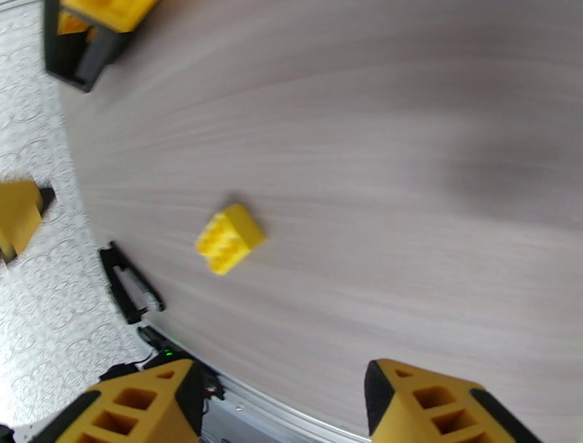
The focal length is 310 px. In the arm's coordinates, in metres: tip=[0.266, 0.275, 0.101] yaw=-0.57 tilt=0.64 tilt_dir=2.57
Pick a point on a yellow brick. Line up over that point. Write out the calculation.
Yellow brick: pixel (232, 234)
Going straight down, the gripper lands at: (395, 254)
Offset right in the image ≈ -0.100 m
Offset up in the image ≈ -0.011 m (measured parallel to the ground, though from here the point appears above the landing spot)
Image right, in the arm's axes = (cos(yaw), sin(yaw)) = (cos(-0.57), sin(-0.57)) = (0.842, -0.540)
Image up, in the arm's axes = (-sin(yaw), cos(yaw)) = (0.540, 0.842)
Move = offset right · image right + offset up · image up = -0.100 · (0.842, -0.540) + (-0.011) · (0.540, 0.842) = (-0.090, 0.045) m
Target = tip + move = (0.266, 0.275) + (-0.090, 0.045) = (0.176, 0.320) m
Distance to move = √((-0.090)² + 0.045²) = 0.101 m
Lined up before the move (within 0.02 m)? 0.101 ≥ 0.02, so no
